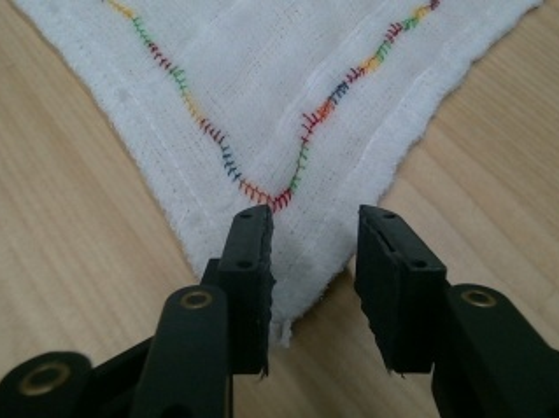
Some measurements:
**Checking: how far is the counter @ (16, 193) from pixel (162, 16)?**
3.1in

**What's the camera depth reading for the counter @ (16, 193)?**
Estimated at 4.5in.

**Compare pixel (65, 95) with pixel (216, 221): which one is closer to the camera?**
Pixel (216, 221) is closer.

**What's the depth to the cloth @ (288, 79)?**
Approximately 5.3in.

**how far away is pixel (461, 259) from the camera in this shot**
Around 4.6in.

